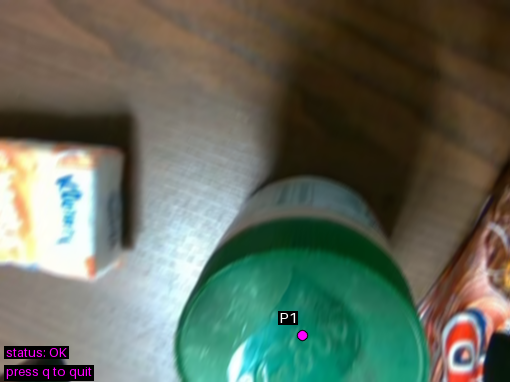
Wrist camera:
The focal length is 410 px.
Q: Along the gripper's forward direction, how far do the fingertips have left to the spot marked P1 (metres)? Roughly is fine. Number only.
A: 0.01
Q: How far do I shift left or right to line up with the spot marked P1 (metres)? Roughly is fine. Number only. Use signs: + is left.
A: -0.01
